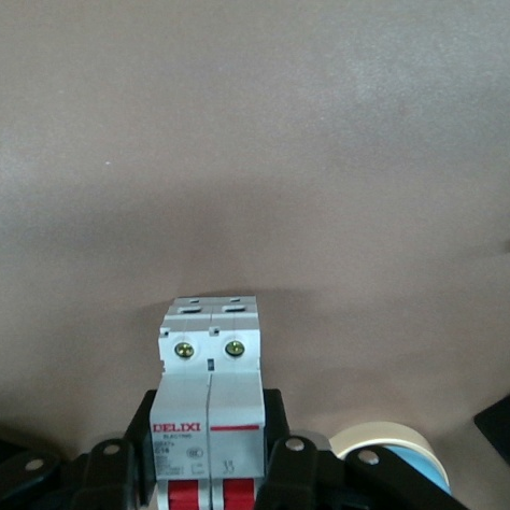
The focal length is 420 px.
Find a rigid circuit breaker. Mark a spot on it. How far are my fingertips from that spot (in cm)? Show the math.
Where the fingertips would meet: at (212, 411), depth ≈ 16.4 cm
Rigid circuit breaker: at (208, 409), depth ≈ 13.0 cm
Forward = object depth − fingertip depth = 13.0 − 16.4 = -3.4 cm
Right of the fingertips ≈ 0.1 cm
Down from the fingertips ≈ -1.3 cm
Straight-line distance = √(forward² + right² + down²) = √((-3.4)² + 0.1² + (-1.3)²) = 3.6 cm
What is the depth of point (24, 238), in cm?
18.2
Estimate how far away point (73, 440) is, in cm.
20.7
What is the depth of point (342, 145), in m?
0.169
